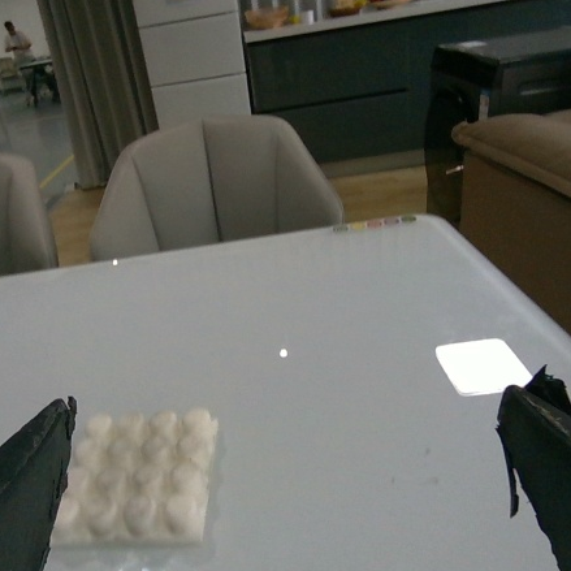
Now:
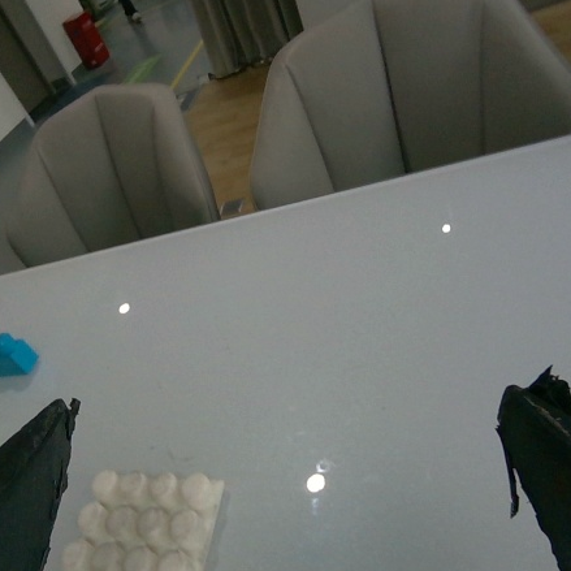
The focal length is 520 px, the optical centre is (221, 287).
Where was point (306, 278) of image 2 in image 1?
[123, 309]
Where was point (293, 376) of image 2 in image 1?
[99, 373]
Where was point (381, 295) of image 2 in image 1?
[181, 320]
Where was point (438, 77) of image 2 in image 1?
[247, 183]
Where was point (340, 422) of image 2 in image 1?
[132, 400]
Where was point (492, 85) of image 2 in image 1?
[283, 193]
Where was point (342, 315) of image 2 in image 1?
[148, 333]
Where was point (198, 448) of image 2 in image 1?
[4, 425]
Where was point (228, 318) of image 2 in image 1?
[51, 336]
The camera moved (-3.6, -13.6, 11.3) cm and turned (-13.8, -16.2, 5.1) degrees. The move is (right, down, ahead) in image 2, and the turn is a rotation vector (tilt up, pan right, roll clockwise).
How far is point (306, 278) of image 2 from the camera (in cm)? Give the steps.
Same point in image 1: (123, 309)
Lens distortion: small
With the camera's turn undone = (123, 309) rotated by (13.8, 16.2, -5.1) degrees = (268, 184)
Parallax in y = 184 - 278 = -94 px
Pixels from centre = 184 - 287 = -103 px
Depth = (focal length * move down - pixels from centre * move ahead) / parallax = (520 * (-13.6) - (-103) * 11.3) / (-94) = (-7072 - (-1163.9)) / (-94) = -5908.1 / (-94) = 62.9 cm
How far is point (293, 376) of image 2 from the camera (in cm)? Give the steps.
Same point in image 1: (99, 373)
Lens distortion: small
With the camera's turn undone = (99, 373) rotated by (13.8, 16.2, -5.1) degrees = (252, 249)
Parallax in y = 249 - 376 = -127 px
Pixels from centre = 249 - 287 = -38 px
Depth = (focal length * move down - pixels from centre * move ahead) / parallax = (520 * (-13.6) - (-38) * 11.3) / (-127) = (-7072 - (-429.4)) / (-127) = -6642.6 / (-127) = 52.3 cm
